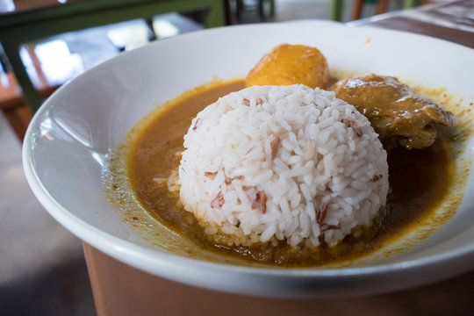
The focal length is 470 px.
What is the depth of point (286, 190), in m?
0.224
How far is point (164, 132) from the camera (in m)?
0.313
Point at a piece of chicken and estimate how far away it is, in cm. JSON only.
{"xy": [394, 110], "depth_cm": 27.8}
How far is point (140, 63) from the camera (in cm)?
33.5
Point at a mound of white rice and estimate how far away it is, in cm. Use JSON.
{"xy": [283, 168], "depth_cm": 22.7}
